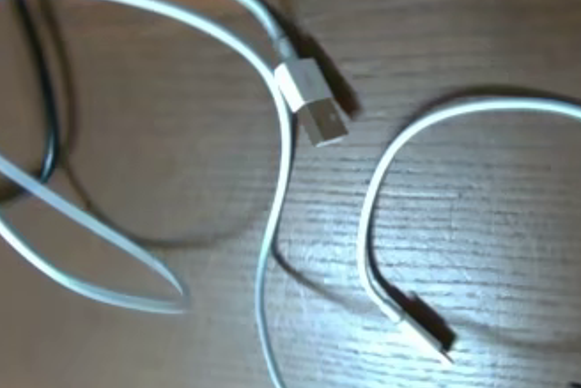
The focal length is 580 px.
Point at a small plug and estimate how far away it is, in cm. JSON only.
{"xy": [300, 78], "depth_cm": 17.1}
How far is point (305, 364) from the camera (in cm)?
22.3
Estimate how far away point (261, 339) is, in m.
0.223
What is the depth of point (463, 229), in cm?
18.7
